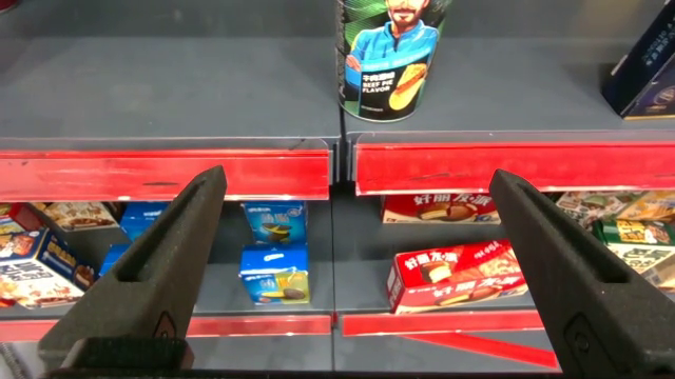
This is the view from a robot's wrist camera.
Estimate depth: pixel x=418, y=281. 46.0 centimeters
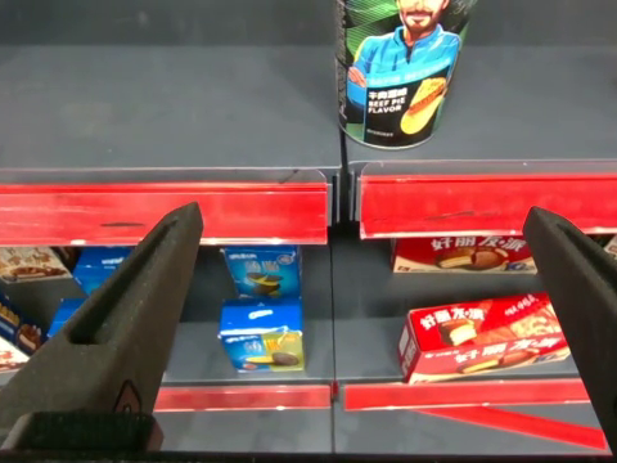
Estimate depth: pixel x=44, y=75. 32.2 centimeters
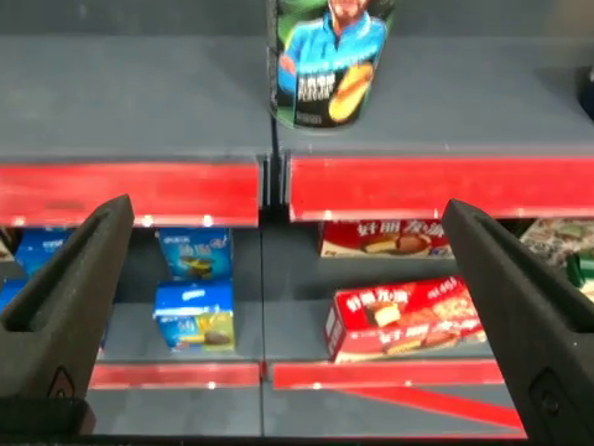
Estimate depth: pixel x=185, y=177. 24.6 centimeters
